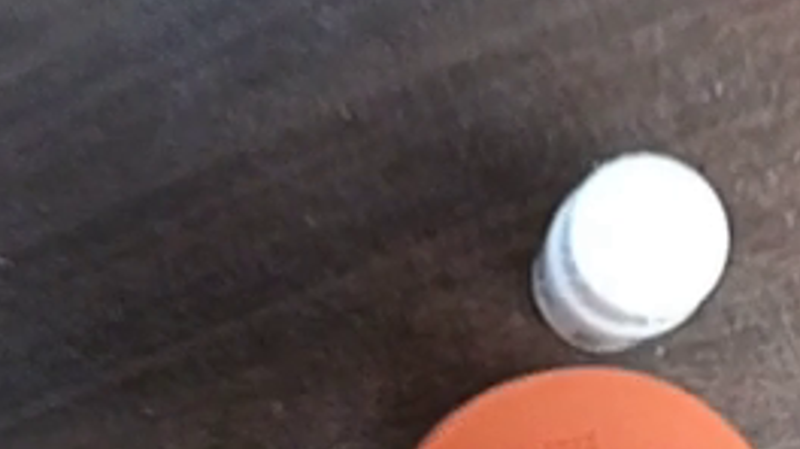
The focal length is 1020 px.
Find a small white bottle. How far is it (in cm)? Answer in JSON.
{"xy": [631, 262], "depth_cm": 17.7}
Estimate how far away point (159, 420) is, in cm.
22.5
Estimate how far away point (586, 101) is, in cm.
24.6
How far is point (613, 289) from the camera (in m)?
0.177
